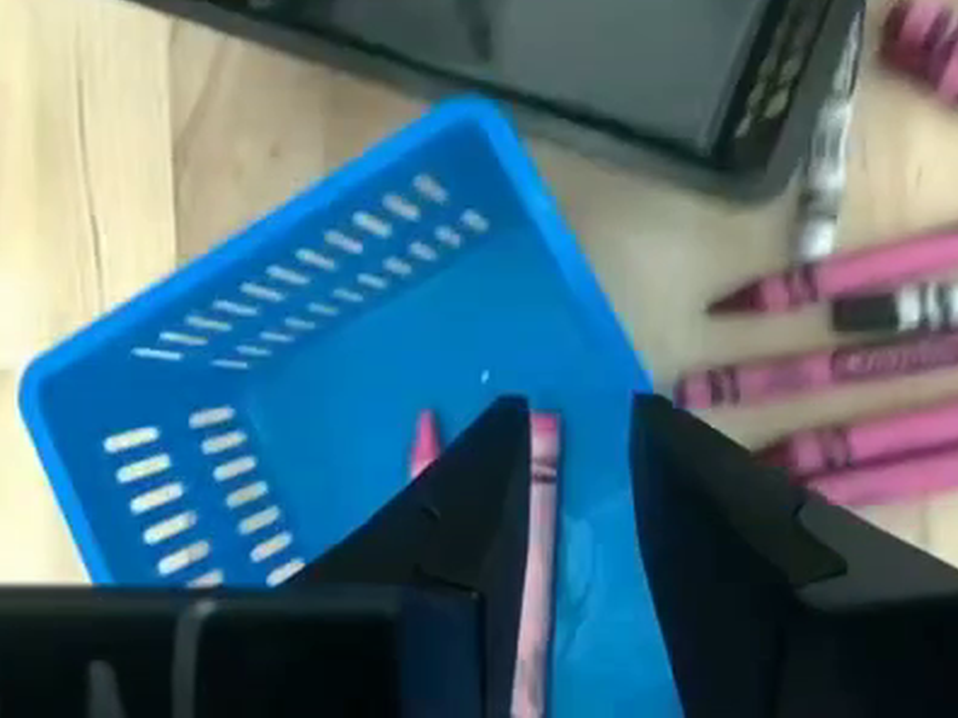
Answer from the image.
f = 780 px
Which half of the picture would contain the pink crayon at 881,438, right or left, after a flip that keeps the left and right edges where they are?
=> right
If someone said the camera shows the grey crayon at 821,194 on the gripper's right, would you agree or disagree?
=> agree
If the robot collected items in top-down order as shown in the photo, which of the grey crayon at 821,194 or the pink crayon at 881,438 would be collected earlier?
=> the grey crayon
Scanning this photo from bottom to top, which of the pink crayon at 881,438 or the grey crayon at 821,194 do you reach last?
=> the grey crayon
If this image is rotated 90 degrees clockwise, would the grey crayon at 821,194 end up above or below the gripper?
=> below
